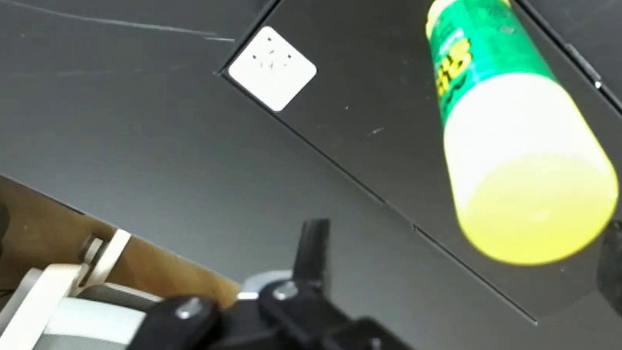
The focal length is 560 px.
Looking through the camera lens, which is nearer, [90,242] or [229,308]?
[229,308]

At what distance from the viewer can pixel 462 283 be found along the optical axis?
36.8cm

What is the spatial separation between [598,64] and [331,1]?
15.8 centimetres

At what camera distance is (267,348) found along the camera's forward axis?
0.115 meters

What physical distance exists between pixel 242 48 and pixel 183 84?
108 millimetres

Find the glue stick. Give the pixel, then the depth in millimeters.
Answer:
(513, 124), 108 millimeters

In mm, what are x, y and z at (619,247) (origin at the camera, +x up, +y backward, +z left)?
(-20, -144, -83)

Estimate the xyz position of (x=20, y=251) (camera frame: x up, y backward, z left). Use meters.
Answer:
(-0.187, -1.452, 0.704)

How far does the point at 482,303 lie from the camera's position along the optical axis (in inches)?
14.81

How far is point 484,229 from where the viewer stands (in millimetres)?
110

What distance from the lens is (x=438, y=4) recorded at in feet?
0.623

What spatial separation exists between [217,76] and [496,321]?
249 millimetres

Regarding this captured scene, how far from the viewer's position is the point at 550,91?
0.116 meters

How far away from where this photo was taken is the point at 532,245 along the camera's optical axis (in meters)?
0.110

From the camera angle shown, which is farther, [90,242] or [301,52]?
[90,242]

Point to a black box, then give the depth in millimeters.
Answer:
(378, 110), 222 millimeters

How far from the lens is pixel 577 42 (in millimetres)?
271

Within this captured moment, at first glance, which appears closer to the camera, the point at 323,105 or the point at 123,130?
the point at 323,105

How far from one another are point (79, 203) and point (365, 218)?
18.2cm
